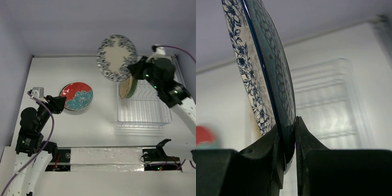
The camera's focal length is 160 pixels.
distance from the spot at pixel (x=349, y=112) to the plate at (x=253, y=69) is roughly 36cm
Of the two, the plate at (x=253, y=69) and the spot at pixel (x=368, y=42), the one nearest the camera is the plate at (x=253, y=69).
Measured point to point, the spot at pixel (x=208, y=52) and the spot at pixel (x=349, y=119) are 62cm apart.
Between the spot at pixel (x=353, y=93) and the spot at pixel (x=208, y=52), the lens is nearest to the spot at pixel (x=353, y=93).
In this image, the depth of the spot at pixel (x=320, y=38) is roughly 64cm.
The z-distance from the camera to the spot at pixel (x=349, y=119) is 49cm.
